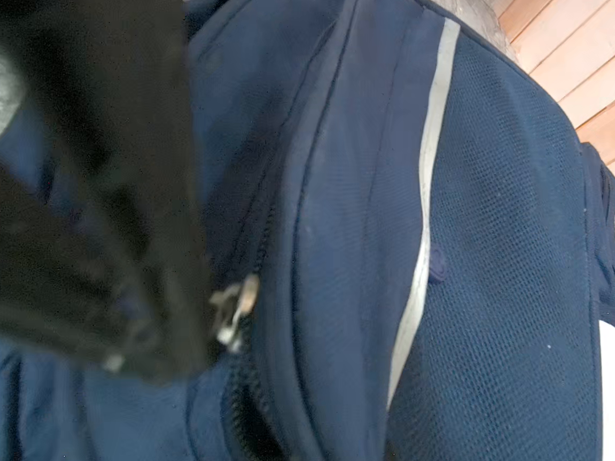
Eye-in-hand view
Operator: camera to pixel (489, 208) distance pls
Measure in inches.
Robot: 6.1 in
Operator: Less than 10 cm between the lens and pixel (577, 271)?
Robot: no
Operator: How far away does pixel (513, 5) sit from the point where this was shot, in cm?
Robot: 57.1 cm
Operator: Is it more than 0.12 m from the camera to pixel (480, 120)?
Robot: yes
